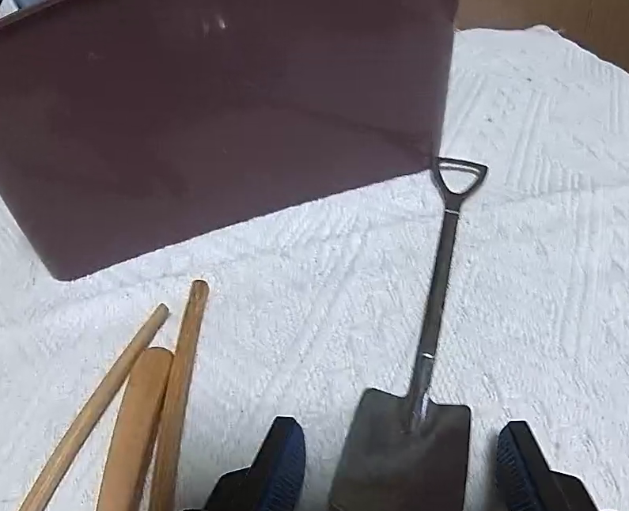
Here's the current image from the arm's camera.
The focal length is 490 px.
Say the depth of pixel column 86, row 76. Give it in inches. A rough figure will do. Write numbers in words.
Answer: Five inches
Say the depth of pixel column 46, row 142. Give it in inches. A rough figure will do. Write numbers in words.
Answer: Five inches
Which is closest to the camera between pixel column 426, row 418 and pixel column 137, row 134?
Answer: Pixel column 426, row 418
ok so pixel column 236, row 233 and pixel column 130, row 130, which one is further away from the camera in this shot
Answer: Pixel column 236, row 233
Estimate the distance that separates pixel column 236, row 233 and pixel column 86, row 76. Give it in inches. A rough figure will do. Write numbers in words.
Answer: Three inches
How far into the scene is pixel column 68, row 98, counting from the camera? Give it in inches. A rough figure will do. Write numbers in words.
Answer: Five inches
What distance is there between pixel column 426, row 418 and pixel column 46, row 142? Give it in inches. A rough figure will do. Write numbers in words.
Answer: Six inches
